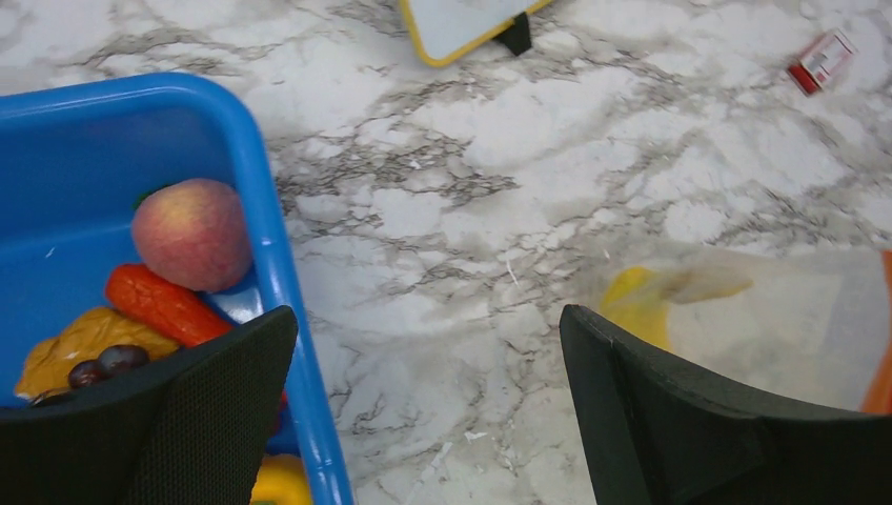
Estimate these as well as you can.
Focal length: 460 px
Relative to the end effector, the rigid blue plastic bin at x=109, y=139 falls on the left.
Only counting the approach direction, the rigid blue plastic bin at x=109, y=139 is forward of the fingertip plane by 124 millimeters.
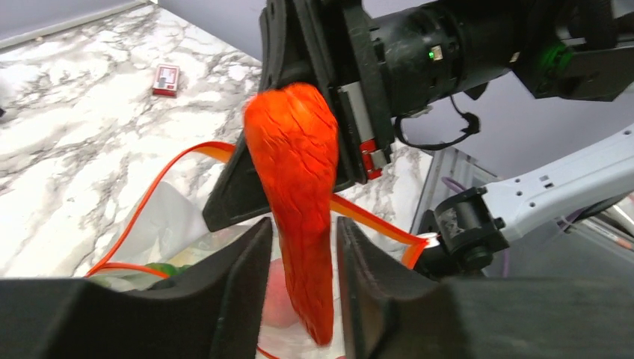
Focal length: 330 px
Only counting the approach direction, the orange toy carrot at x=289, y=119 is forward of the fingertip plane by 15 millimeters.
